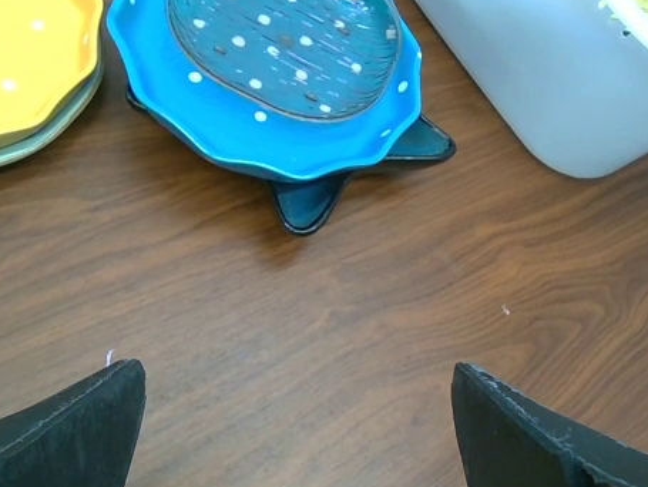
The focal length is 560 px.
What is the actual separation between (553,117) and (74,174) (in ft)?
1.114

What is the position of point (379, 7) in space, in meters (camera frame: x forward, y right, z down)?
(0.395, 0.038, -0.162)

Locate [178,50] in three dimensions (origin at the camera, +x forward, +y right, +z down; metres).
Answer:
(0.340, -0.087, -0.115)

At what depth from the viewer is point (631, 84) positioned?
0.361m

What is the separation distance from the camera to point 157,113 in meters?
0.306

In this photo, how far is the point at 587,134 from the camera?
0.413 m

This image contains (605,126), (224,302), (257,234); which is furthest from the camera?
(605,126)

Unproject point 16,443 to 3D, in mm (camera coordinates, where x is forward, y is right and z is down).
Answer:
(87, -50, 32)

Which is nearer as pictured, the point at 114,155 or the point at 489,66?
the point at 114,155

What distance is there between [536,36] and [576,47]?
0.108 ft

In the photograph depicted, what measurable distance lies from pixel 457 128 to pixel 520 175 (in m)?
0.064

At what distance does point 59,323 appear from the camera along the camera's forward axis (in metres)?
0.307

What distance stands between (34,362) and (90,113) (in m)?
0.165

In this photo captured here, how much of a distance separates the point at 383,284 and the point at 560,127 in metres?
0.186

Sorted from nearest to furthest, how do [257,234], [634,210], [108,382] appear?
[108,382] < [257,234] < [634,210]

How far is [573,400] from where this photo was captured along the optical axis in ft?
1.255

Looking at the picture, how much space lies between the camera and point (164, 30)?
34.4 centimetres

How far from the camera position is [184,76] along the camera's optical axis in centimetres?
33.7

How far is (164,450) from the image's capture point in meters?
0.295

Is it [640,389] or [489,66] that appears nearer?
[640,389]

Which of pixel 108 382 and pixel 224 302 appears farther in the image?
pixel 224 302

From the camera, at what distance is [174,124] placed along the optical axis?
0.998 feet

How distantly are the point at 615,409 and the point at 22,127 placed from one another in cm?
42.6
